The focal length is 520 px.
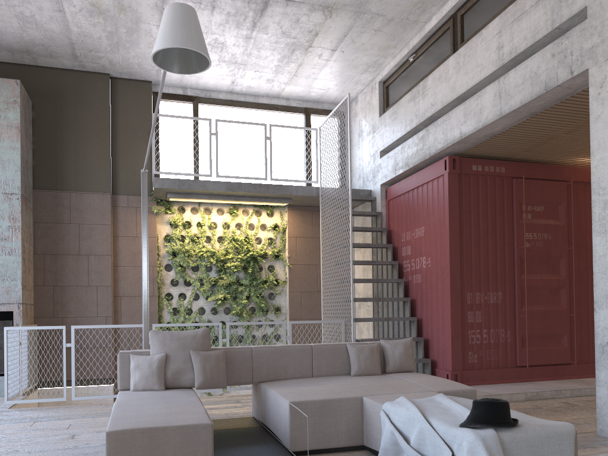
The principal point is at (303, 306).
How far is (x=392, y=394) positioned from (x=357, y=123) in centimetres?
682

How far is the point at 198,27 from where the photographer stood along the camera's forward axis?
3860 mm

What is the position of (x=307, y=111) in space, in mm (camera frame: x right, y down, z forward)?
(62, -3682, 9825)

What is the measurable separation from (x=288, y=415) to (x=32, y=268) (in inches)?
237

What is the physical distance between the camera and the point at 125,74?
864cm

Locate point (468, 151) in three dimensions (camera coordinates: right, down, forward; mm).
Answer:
(2203, -2085, 6987)

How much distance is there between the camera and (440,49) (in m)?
7.12

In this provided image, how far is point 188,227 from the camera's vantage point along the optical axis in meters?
9.12

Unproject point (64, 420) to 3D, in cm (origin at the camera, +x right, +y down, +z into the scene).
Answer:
(-260, 124, 566)

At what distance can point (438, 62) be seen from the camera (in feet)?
23.5

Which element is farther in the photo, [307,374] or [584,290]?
[584,290]

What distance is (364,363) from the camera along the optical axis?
17.3 ft

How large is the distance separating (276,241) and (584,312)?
17.0ft

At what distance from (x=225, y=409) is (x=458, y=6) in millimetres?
5834

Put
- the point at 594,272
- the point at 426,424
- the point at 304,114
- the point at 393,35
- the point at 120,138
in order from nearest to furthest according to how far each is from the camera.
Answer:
the point at 426,424 < the point at 594,272 < the point at 393,35 < the point at 120,138 < the point at 304,114

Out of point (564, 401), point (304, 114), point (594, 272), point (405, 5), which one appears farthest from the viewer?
point (304, 114)

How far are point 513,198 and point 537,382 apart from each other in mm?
2598

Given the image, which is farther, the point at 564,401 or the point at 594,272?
the point at 564,401

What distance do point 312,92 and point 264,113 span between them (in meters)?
0.96

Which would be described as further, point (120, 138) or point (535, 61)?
point (120, 138)

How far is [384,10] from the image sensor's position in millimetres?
6919

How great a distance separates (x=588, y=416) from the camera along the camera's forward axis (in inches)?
213

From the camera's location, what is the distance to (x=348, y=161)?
293 inches
